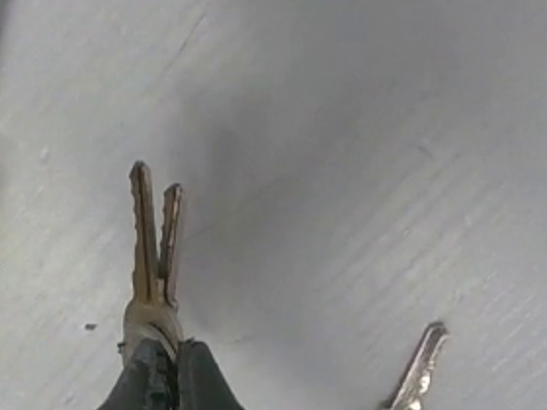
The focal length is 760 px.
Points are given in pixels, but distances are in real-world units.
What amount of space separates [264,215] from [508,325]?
0.059m

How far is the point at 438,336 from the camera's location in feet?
0.569

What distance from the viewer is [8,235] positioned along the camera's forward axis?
17.1 cm

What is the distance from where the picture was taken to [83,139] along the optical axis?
16.5cm

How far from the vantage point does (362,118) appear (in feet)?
0.537

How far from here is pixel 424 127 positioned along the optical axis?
16.4 centimetres

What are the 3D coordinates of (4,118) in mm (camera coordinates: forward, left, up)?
(165, 60, 19)

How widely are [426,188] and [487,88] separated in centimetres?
2.3

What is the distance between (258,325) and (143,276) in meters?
0.035

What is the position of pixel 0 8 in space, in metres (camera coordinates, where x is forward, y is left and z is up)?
(0.160, 0.058, 0.042)

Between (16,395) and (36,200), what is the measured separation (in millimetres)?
50

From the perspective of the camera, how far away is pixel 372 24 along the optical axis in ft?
0.523

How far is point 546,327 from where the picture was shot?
173 mm

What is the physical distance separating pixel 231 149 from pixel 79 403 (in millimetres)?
73

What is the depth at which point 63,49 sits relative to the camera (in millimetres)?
161

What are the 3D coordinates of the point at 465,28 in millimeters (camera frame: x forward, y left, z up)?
(160, -38, 35)

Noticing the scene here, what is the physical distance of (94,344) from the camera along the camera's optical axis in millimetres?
176

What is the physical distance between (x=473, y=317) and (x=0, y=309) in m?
0.109
